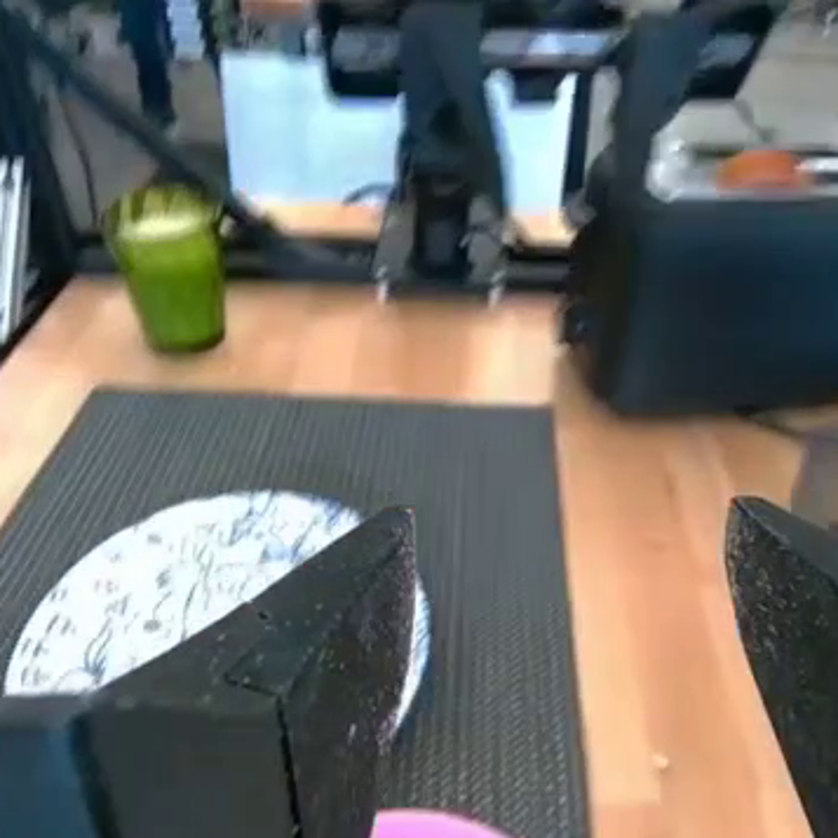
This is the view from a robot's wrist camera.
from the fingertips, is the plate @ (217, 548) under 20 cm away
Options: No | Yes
No
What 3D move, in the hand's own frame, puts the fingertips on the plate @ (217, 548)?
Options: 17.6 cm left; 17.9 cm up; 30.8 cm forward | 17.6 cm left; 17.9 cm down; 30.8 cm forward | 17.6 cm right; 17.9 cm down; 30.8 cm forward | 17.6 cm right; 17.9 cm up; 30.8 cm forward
17.6 cm left; 17.9 cm down; 30.8 cm forward
